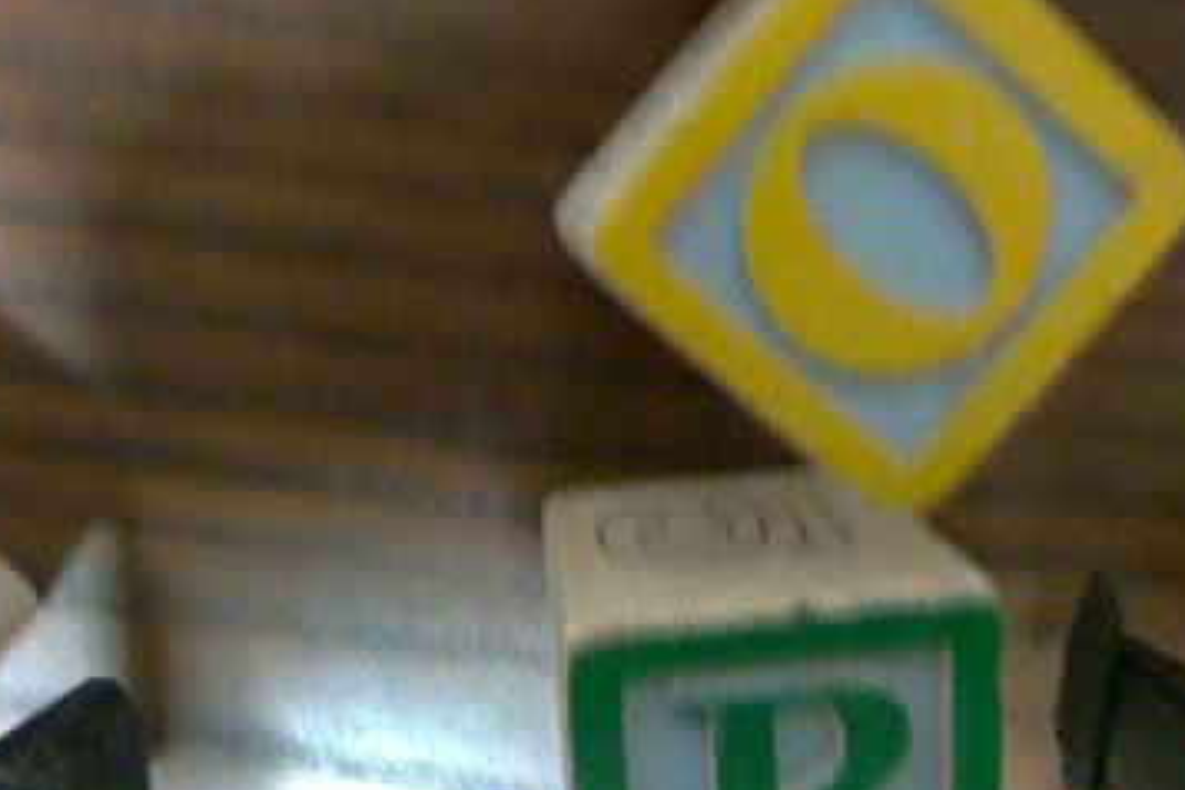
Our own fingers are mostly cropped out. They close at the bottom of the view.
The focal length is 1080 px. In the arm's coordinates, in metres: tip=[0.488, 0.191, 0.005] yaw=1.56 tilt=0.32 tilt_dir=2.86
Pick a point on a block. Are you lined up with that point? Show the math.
Block: pixel (775, 615)
Spot straight below the gripper: (581, 762)
Offset right in the picture ≈ 0.011 m
Offset up in the picture ≈ 0.021 m
Picture right, in the arm's axes = (cos(yaw), sin(yaw)) = (cos(1.56), sin(1.56)) = (0.011, 1.000)
Picture up, in the arm's axes = (-sin(yaw), cos(yaw)) = (-1.000, 0.011)
Move = offset right * picture right + offset up * picture up = 0.011 * (0.011, 1.000) + 0.021 * (-1.000, 0.011) = (-0.021, 0.011) m
Target = tip + move = (0.488, 0.191) + (-0.021, 0.011) = (0.467, 0.202) m
Length of the move = sqrt((-0.021)^2 + 0.011^2) = 0.024 m
Lined up (within 0.02 m)? 0.024 >= 0.02, so no
